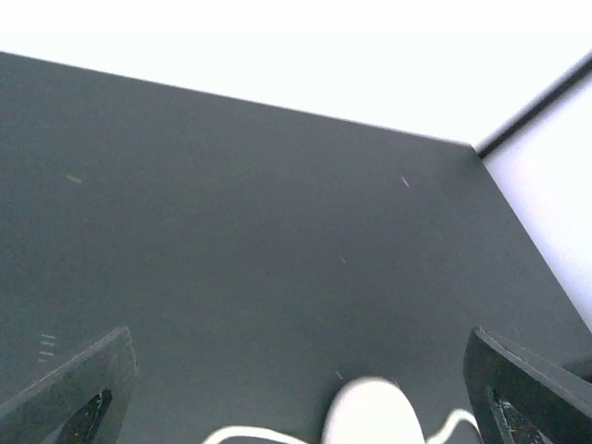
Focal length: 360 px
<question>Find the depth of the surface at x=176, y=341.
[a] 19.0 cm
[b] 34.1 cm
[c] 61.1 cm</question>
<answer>[b] 34.1 cm</answer>
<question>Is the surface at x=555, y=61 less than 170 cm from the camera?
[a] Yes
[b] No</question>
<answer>[a] Yes</answer>
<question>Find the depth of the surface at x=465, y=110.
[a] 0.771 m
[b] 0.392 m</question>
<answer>[a] 0.771 m</answer>
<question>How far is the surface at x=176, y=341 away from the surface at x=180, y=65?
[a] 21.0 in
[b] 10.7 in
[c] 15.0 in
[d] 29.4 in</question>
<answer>[c] 15.0 in</answer>
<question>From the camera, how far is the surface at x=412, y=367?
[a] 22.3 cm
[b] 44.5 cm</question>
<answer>[b] 44.5 cm</answer>
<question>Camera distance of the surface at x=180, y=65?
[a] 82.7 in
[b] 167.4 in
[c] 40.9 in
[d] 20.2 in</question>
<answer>[d] 20.2 in</answer>
